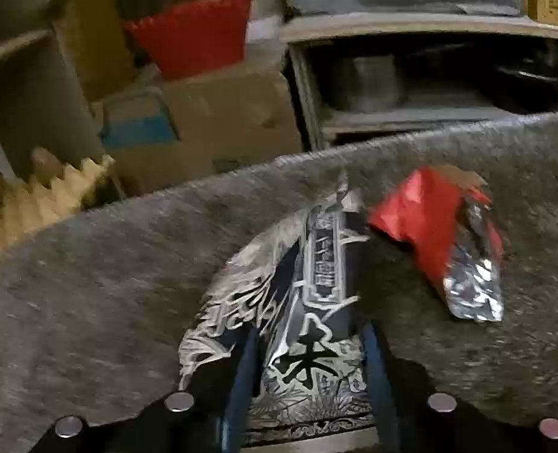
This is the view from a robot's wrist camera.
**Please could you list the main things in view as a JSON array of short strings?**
["dark packet with pale ornate patterns", "crumpled red and silver wrapper", "speckled grey surface", "dark gripper fingers", "cardboard boxes", "red container", "shelves", "metal pot", "yellowish bumpy object"]

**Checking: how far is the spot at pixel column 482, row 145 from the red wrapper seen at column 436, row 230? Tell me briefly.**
Straight line: 145 mm.

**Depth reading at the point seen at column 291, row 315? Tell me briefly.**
Roughly 114 mm.

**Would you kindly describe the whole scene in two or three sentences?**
A dark packet with ornate pale patterns stands on a speckled grey surface, just in front of dark gripper fingers. To its right is a crumpled red and silver wrapper. Behind the surface are cardboard boxes, a red container and shelves holding some metal cookware, all slightly blurred.

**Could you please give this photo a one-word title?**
Packets

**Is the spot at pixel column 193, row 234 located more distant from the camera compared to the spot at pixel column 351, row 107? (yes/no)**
No.

